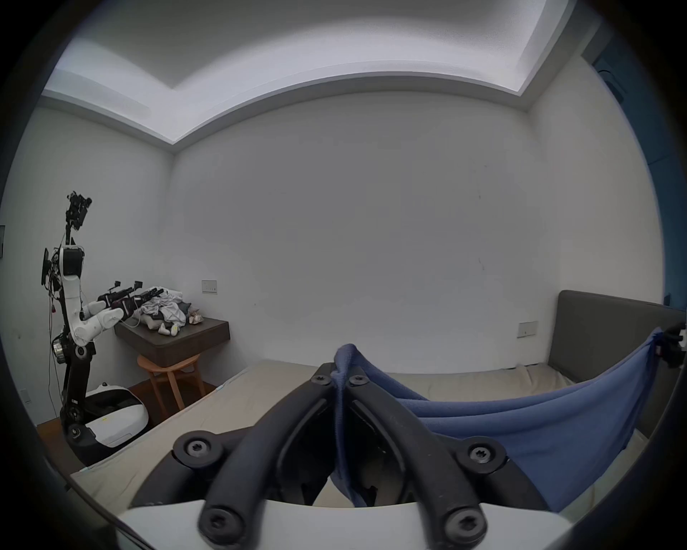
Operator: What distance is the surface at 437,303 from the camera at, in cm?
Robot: 101.2 cm
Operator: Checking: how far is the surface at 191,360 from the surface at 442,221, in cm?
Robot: 162.7 cm
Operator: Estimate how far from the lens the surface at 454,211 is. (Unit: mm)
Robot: 972 mm
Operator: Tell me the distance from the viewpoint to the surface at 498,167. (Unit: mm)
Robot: 890 mm
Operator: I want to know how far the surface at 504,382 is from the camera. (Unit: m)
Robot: 0.786 m
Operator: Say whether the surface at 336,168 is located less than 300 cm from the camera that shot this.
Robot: yes
